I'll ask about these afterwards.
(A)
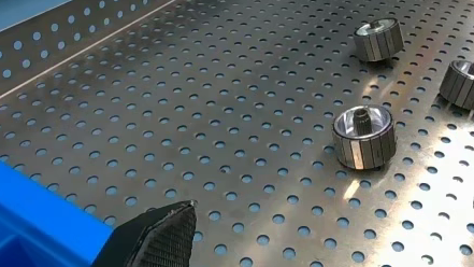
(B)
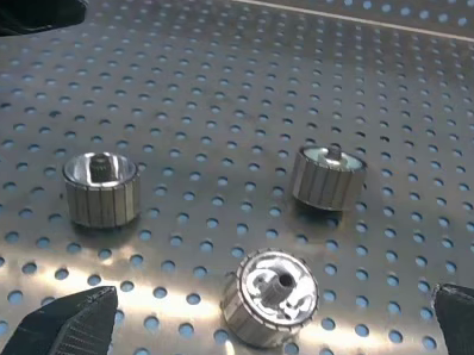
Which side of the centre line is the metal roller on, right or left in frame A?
right
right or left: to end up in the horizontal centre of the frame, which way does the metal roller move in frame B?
right
